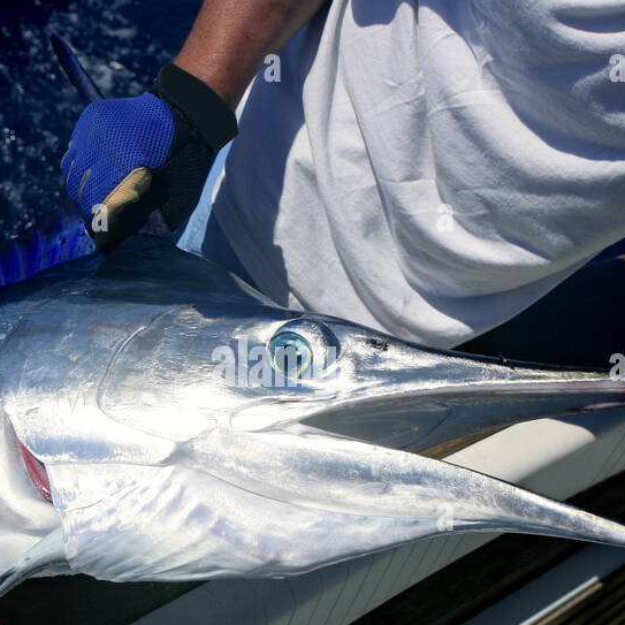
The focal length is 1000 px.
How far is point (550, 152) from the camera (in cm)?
66.4
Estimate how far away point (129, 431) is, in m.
0.617
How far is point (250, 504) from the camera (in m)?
0.589
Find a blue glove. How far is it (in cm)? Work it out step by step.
Pixel: (145, 154)
Edges: (81, 212), (214, 91)
Span in the image = √((214 - 81)² + (212 - 91)²) = 180 px
Actual span ≈ 14.0 cm
Distance = focal length · actual span / span in the image = 1000 · 14.0 / 180 = 77.8 cm
